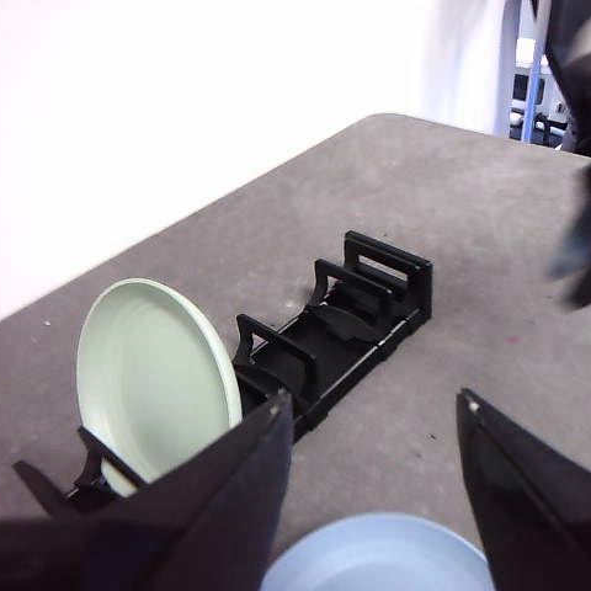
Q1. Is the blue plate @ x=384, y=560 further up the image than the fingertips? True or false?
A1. False.

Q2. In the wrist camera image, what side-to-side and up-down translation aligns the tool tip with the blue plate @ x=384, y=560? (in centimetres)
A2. 0.7 to the right; 26.8 down

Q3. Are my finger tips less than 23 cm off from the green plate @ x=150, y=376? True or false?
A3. False.

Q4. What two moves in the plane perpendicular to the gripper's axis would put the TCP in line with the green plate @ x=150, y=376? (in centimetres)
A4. 18.8 to the left; 15.5 down

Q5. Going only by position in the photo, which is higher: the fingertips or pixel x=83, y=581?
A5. The fingertips.

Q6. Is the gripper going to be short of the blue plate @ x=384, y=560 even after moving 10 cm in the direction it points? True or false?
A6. True.

